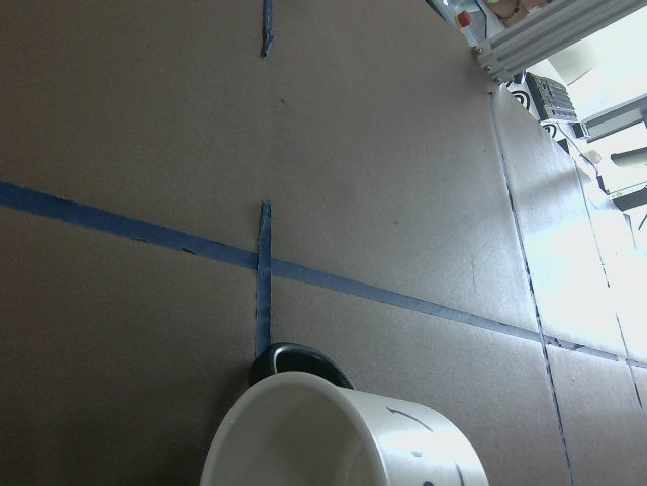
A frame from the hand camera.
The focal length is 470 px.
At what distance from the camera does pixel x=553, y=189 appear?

~73.7 cm

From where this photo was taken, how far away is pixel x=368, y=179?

~35.8 cm

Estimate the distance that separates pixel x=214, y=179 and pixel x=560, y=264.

~55.9 cm

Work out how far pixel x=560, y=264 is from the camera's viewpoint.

~65.0 cm

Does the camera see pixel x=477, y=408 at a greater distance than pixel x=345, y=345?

Yes

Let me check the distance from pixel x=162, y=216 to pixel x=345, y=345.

~13.3 cm

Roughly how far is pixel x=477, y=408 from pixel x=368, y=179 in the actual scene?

~20.3 cm

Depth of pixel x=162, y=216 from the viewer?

~22.0 cm

